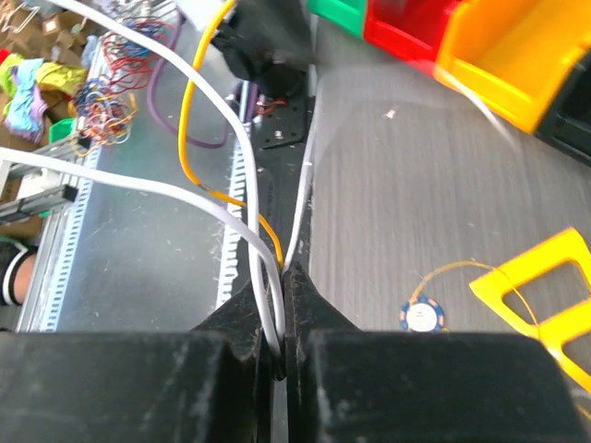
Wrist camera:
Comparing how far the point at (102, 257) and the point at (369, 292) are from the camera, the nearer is the point at (369, 292).
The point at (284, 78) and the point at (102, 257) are 411 millimeters apart.
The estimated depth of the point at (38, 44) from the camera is 2825 millimeters.
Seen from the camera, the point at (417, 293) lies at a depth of 390 millimeters.
